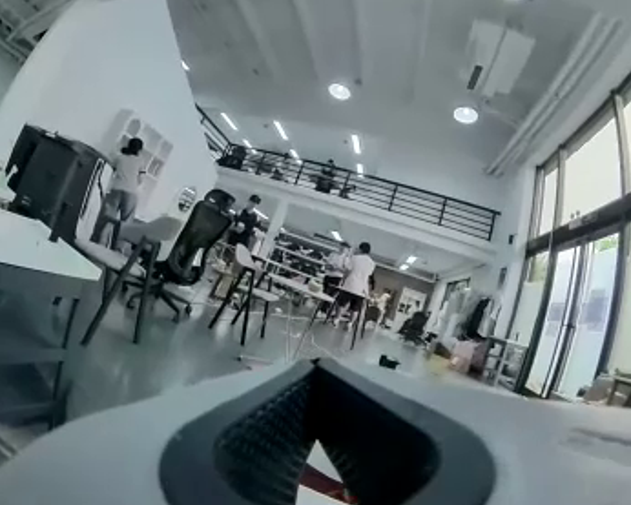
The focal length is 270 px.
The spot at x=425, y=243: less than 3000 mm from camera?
No

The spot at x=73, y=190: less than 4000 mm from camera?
Yes

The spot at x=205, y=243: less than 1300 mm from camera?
No

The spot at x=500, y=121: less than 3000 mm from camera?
No

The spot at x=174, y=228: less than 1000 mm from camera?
No

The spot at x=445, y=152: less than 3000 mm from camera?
No

